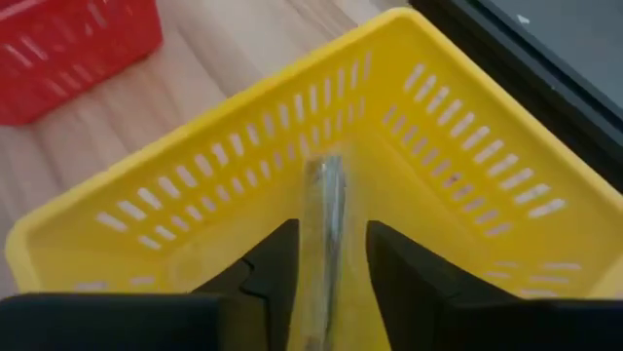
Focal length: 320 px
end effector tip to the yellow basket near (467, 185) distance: 6 centimeters
